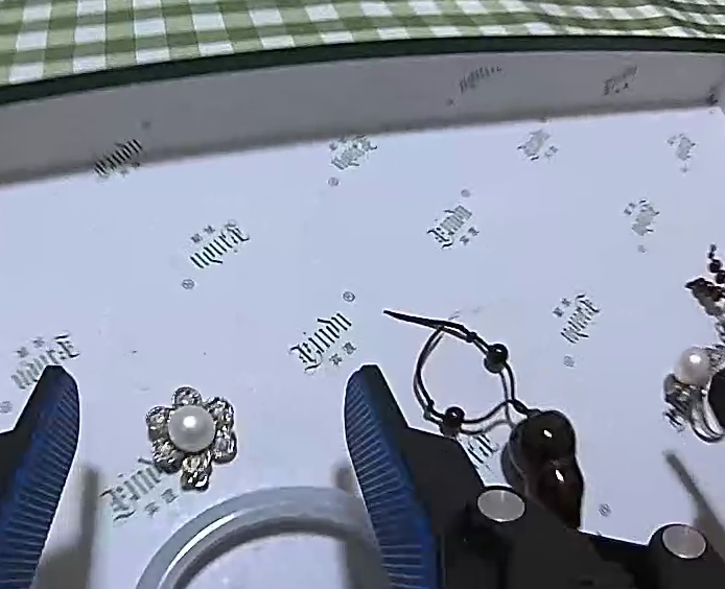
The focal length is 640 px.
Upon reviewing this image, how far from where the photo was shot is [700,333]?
190mm

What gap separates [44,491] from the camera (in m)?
0.09

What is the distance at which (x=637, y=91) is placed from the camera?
0.25 m

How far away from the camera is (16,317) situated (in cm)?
15.3

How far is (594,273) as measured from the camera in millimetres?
197

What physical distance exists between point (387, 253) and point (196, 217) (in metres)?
0.06

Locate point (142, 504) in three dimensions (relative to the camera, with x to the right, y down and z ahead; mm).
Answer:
(-47, 48, 133)

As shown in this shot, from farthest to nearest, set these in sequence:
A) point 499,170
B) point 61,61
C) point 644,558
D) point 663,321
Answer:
1. point 61,61
2. point 499,170
3. point 663,321
4. point 644,558

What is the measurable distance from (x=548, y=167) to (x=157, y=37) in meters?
0.18

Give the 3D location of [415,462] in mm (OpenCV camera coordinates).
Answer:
(9, 25, 96)

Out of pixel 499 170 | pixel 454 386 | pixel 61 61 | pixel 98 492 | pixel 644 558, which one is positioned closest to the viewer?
pixel 644 558

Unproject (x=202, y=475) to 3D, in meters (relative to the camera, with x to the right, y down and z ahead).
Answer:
(-0.035, 0.042, 0.139)

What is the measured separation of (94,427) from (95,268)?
48 mm

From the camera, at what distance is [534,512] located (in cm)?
8.4

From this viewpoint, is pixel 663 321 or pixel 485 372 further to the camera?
pixel 663 321

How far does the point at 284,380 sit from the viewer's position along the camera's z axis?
0.16 metres

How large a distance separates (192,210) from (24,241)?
0.168 feet

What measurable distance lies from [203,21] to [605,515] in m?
0.26

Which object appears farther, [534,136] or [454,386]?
[534,136]

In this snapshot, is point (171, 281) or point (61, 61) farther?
point (61, 61)

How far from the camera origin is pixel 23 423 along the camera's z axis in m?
0.09

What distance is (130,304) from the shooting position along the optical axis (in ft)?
0.53
